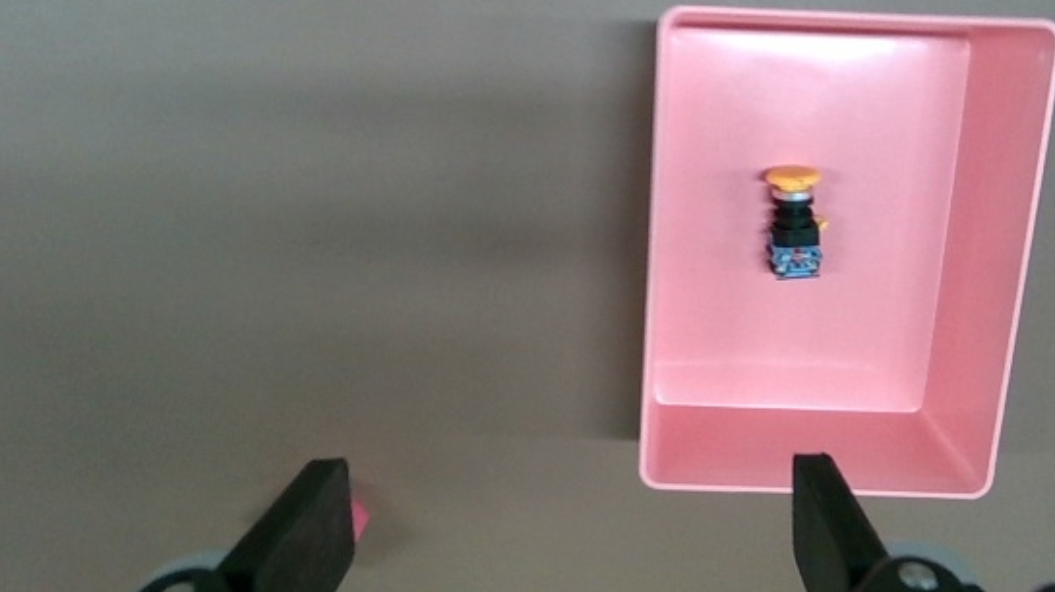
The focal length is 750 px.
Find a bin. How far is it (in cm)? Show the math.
Pixel: (1011, 250)
Edges: (649, 247), (1026, 262)
Apparent size = sqrt((1026 - 649)**2 + (262 - 247)**2) = 377 px
True size ~ 25.9 cm
Distance = focal length * true size / apparent size = 750 * 25.9 / 377 = 51.5 cm
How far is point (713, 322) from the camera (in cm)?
59.1
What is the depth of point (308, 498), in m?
0.130
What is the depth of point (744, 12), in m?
0.442
